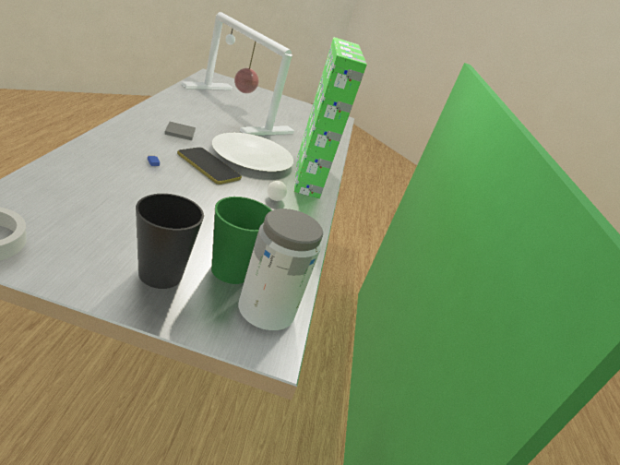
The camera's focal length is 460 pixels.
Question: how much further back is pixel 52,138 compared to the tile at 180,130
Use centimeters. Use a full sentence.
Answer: From the camera, pixel 52,138 is more distant than the tile at 180,130 by 118.1 cm.

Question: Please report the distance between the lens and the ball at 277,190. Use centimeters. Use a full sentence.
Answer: The photo places the ball at 277,190 at a depth of 89.4 cm.

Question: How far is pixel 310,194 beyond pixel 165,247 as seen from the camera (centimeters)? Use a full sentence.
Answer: Seen from the camera, pixel 310,194 lies further off than pixel 165,247 by about 40.6 cm.

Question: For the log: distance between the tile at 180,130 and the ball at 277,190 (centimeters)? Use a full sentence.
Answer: The actual distance between the tile at 180,130 and the ball at 277,190 is close to 32.0 cm.

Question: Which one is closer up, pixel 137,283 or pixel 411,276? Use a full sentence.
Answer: In the comparison between pixel 137,283 and pixel 411,276, the closer to the camera is pixel 137,283.

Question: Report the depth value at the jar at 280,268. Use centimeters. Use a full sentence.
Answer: From where the picture was taken, the jar at 280,268 is about 55.5 cm away.

